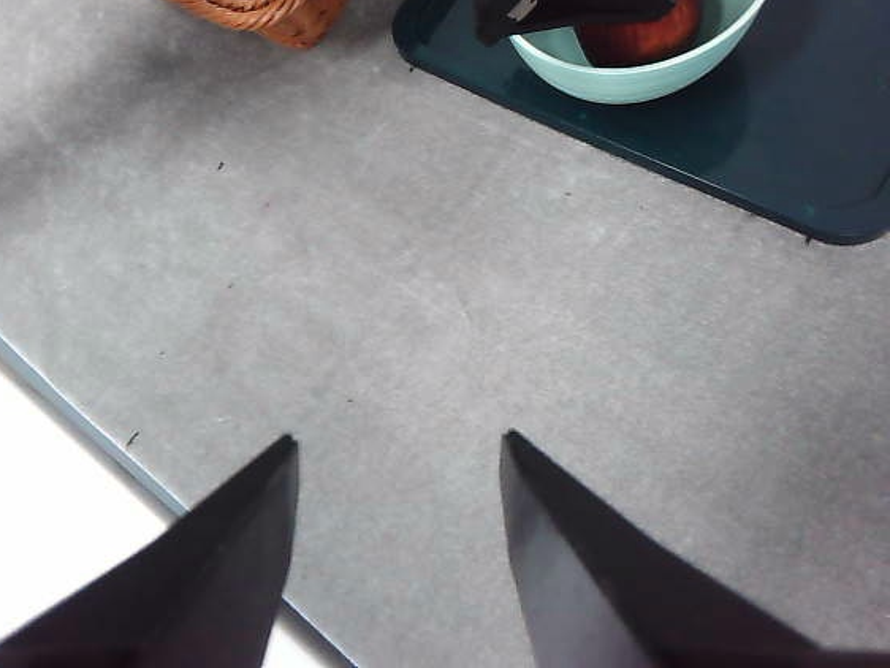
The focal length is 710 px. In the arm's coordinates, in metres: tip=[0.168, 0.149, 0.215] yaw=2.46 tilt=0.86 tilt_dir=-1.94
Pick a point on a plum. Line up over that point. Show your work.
Plum: at (681, 22)
Going straight down, the gripper lands at: (554, 553)
Offset right in the picture ≈ 0.078 m
Offset up in the picture ≈ 0.209 m
Picture right, in the arm's axes = (cos(yaw), sin(yaw)) = (cos(2.46), sin(2.46)) = (-0.777, 0.630)
Picture up, in the arm's axes = (-sin(yaw), cos(yaw)) = (-0.630, -0.777)
Move = offset right · picture right + offset up · picture up = 0.078 · (-0.777, 0.630) + 0.209 · (-0.630, -0.777) = (-0.192, -0.113) m
Target = tip + move = (0.168, 0.149) + (-0.192, -0.113) = (-0.024, 0.036) m
Length of the move = √((-0.192)² + (-0.113)²) = 0.223 m
Already lined up (within 0.02 m)? 0.223 ≥ 0.02, so no
